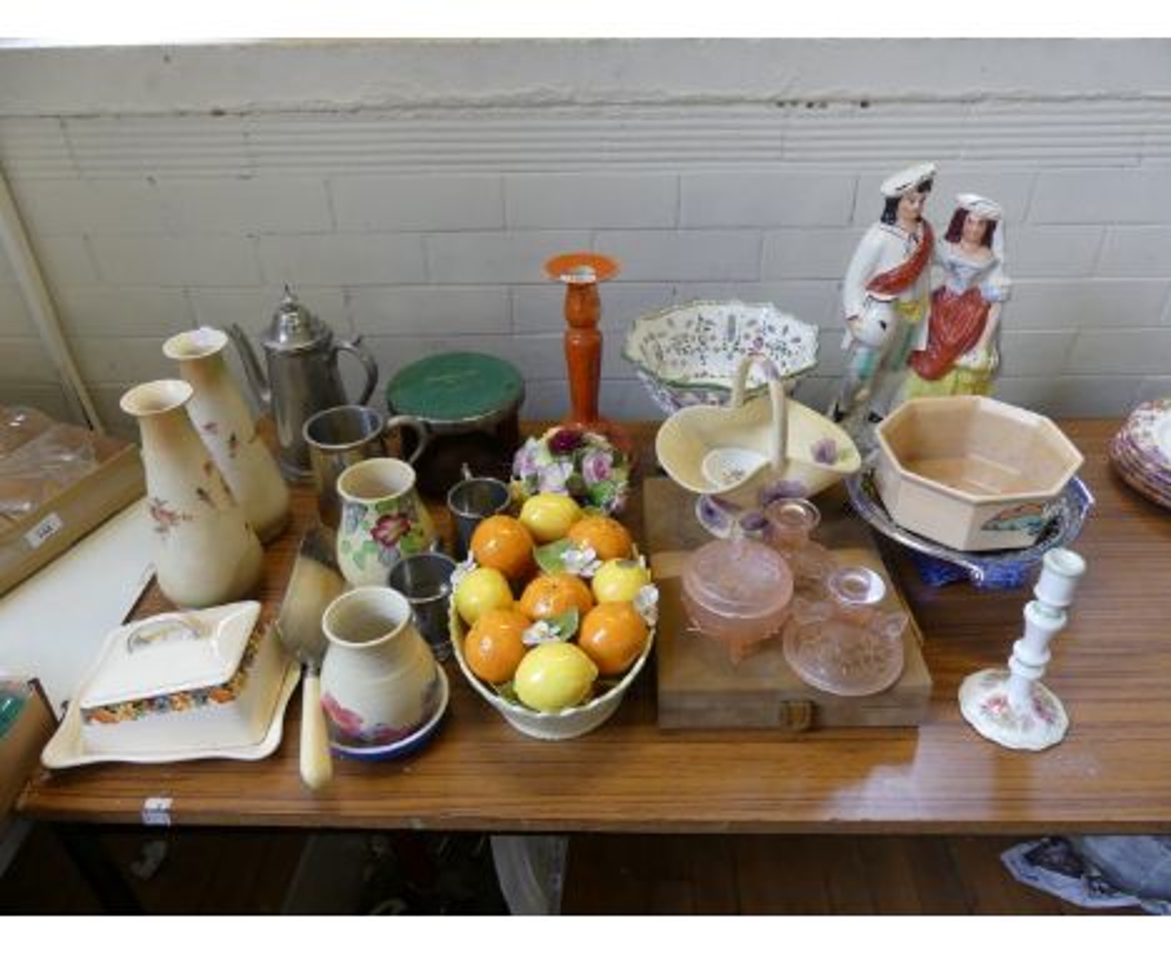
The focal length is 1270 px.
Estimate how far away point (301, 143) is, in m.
1.425
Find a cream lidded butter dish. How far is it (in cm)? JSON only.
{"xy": [181, 686], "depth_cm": 102.8}
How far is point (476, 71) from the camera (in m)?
1.373
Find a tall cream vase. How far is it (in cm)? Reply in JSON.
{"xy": [191, 504], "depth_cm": 111.1}
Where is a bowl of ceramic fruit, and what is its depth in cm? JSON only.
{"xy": [551, 616], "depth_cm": 106.3}
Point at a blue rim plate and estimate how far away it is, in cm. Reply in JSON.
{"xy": [977, 559], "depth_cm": 111.8}
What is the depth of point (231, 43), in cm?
136.0
